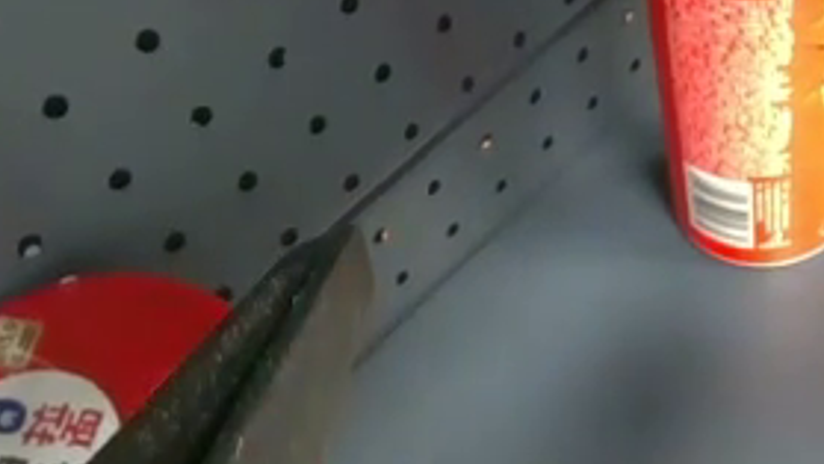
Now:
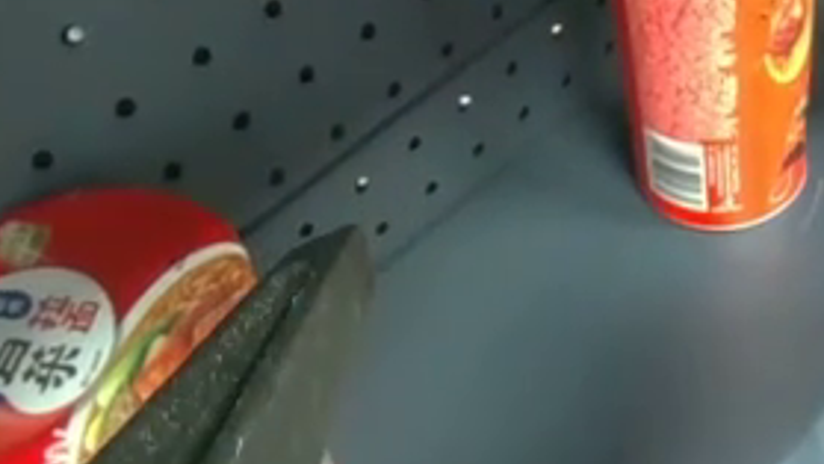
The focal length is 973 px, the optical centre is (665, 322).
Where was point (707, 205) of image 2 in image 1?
[753, 242]
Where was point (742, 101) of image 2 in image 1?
[796, 136]
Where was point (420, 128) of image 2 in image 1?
[440, 170]
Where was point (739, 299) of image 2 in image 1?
[794, 347]
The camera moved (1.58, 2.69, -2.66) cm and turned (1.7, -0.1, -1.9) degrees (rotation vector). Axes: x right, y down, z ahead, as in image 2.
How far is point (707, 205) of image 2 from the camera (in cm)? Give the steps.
Same point in image 1: (753, 242)
Lens distortion: small
With the camera's turn undone = (753, 242) rotated by (-1.7, 0.1, 1.9) degrees = (757, 274)
Parallax in y = 274 - 205 = 69 px
Pixels from centre = 274 - 322 = -48 px
Depth = (focal length × move down - pixels from centre × move ahead) / parallax = (973 × 2.69 - (-48) × (-2.66)) / 69 = (2617.37 - 127.68) / 69 = 2489.69 / 69 = 36.1 cm
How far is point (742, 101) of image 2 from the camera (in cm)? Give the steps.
Same point in image 1: (796, 136)
Lens distortion: small
With the camera's turn undone = (796, 136) rotated by (-1.7, 0.1, 1.9) degrees = (803, 170)
Parallax in y = 170 - 101 = 69 px
Pixels from centre = 170 - 322 = -152 px
Depth = (focal length × move down - pixels from centre × move ahead) / parallax = (973 × 2.69 - (-152) × (-2.66)) / 69 = (2617.37 - 404.32) / 69 = 2213.05 / 69 = 32.1 cm
